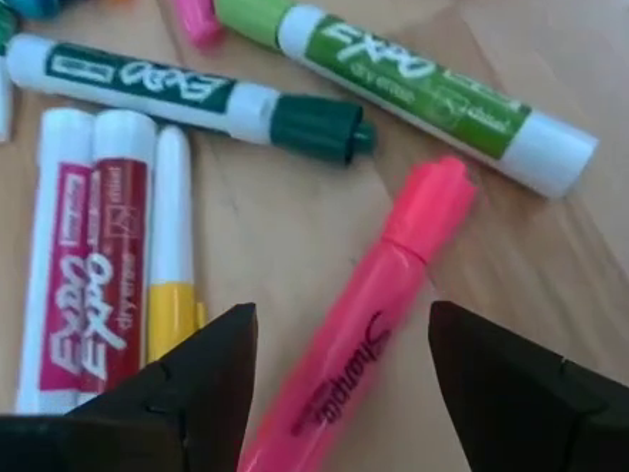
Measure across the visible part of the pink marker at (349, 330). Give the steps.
Real size ≈ 1.7 cm
Opposite edges: (325, 316), (383, 350)
Size in the image = √((383 − 325)² + (350 − 316)²) = 67 px
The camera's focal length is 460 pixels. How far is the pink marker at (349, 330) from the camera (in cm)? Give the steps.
Distance = focal length × real size ÷ size in the image = 460 × 1.7 ÷ 67 = 11.7 cm
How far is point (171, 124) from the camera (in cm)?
14.4
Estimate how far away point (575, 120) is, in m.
0.133
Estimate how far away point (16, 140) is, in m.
0.160
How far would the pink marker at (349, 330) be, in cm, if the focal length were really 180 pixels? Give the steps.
Distance = focal length × real size ÷ size in the image = 180 × 1.7 ÷ 67 = 4.6 cm
